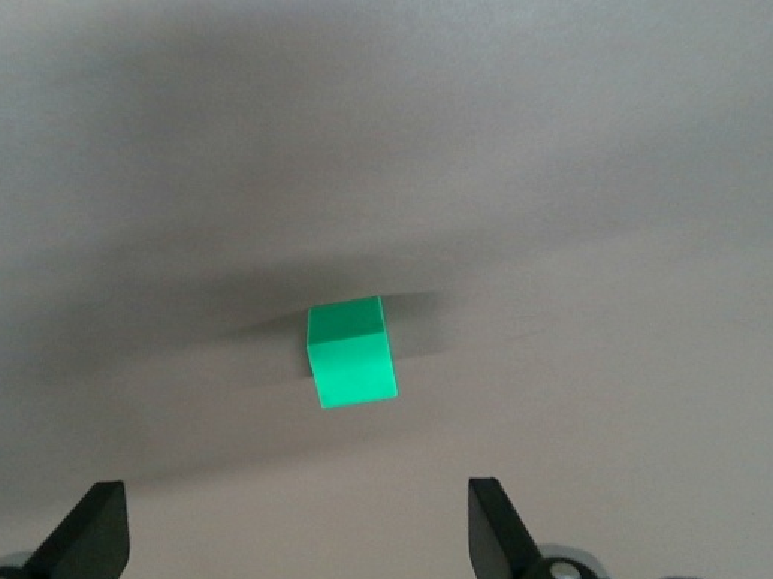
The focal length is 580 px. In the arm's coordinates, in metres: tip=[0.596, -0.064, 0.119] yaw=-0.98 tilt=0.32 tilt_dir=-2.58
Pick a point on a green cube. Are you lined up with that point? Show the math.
Green cube: at (349, 343)
Spot straight below the gripper: (314, 286)
Gap right in the image ≈ 0.016 m
Gap up in the image ≈ -0.012 m
Image right, in the arm's axes = (cos(yaw), sin(yaw)) = (cos(-0.98), sin(-0.98)) = (0.557, -0.830)
Image up, in the arm's axes = (-sin(yaw), cos(yaw)) = (0.830, 0.557)
Move = gap right × image right + gap up × image up = 0.016 × (0.557, -0.830) + (-0.012) × (0.830, 0.557) = (-0.001, -0.020) m
Goal = tip + move = (0.596, -0.064) + (-0.001, -0.020) = (0.595, -0.084) m
Distance to move = √((-0.001)² + (-0.020)²) = 0.02002 m
Lined up (within 0.02 m)? 0.02002 ≥ 0.02, so no
